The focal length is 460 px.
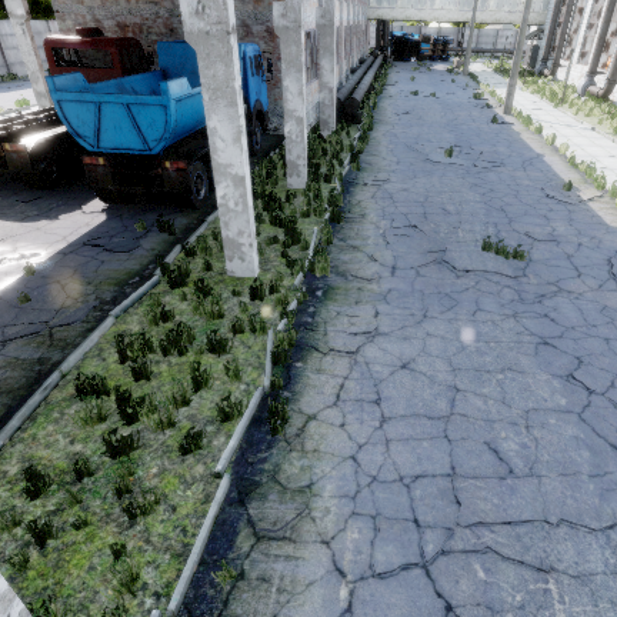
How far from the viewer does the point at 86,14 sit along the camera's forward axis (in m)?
20.6

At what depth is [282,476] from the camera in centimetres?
544

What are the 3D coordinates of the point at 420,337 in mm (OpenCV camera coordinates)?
(1969, 516, 7747)

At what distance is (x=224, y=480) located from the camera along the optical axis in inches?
208

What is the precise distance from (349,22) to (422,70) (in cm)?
1846

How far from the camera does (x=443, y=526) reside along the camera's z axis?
15.7 ft

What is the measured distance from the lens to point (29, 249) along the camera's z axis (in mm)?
11116

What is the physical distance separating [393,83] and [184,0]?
35.5 metres

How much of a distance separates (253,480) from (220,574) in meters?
1.09

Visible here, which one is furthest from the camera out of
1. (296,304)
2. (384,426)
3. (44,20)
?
(44,20)

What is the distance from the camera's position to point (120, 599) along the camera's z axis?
4.39 meters

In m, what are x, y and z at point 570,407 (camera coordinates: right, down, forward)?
(3.78, 1.43, 6.18)

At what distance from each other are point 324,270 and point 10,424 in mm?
5899

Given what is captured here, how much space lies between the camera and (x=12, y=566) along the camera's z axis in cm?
467

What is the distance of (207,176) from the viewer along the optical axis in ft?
45.3

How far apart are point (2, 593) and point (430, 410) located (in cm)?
486

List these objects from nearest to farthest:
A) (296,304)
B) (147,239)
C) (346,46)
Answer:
(296,304) → (147,239) → (346,46)

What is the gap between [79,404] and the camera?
21.9 ft

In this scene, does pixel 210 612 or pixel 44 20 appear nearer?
pixel 210 612

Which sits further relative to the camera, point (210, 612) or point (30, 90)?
point (30, 90)

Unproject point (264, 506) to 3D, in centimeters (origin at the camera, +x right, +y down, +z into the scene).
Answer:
(-46, 219, 505)

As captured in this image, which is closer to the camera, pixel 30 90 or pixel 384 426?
pixel 384 426

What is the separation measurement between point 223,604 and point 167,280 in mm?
6251
